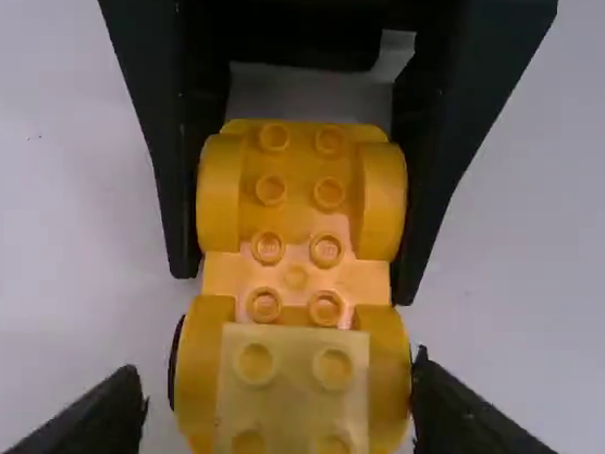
1. How far off are the gripper fingertips from the yellow block located at [291, 424]? Report lengths in mm.
11 mm
